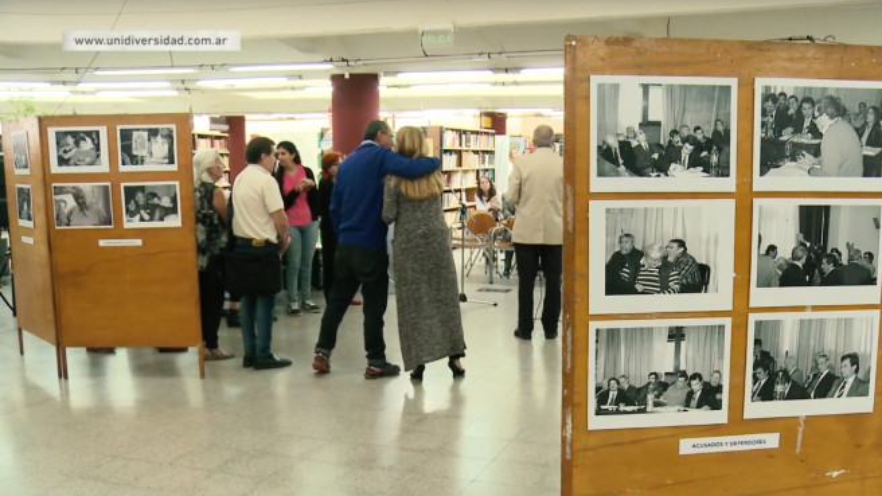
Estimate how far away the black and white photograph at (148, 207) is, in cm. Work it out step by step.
Endpoints: (122, 204), (180, 204)
Actual size ≈ 34.5 cm
Apparent size = 180 - 122 = 58 px
Focal length ≈ 730 px
Distance = focal length * actual size / apparent size = 730 * 34.5 / 58 = 434.2 cm
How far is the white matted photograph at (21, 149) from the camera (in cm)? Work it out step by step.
Endpoints: (18, 130), (22, 174)
Actual size ≈ 28.4 cm
Apparent size = sqrt((22 - 18)^2 + (174 - 130)^2) = 44 px
Distance = focal length * actual size / apparent size = 730 * 28.4 / 44 = 471.2 cm
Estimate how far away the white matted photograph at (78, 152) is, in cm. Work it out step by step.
Endpoints: (48, 149), (108, 149)
Actual size ≈ 35.9 cm
Apparent size = 108 - 48 = 60 px
Distance = focal length * actual size / apparent size = 730 * 35.9 / 60 = 436.8 cm
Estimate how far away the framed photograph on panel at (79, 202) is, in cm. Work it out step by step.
Endpoints: (53, 205), (112, 205)
Actual size ≈ 35.8 cm
Apparent size = 112 - 53 = 59 px
Distance = focal length * actual size / apparent size = 730 * 35.8 / 59 = 442.9 cm
